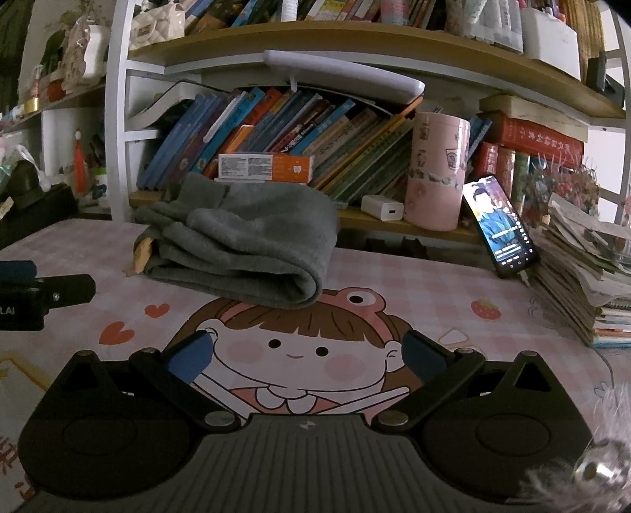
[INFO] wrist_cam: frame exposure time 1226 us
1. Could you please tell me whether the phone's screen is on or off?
The phone's screen is on.
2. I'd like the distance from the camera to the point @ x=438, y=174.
0.348 m
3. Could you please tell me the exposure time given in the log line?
The logged exposure time is 1226 us.
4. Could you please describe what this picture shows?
A black gripper reaches over a pink checked desk mat with a cartoon girl on it, with a grey cloth item lying on the desk in front of shelves full of books.
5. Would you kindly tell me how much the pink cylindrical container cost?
Sorry, the photo can't tell me that.
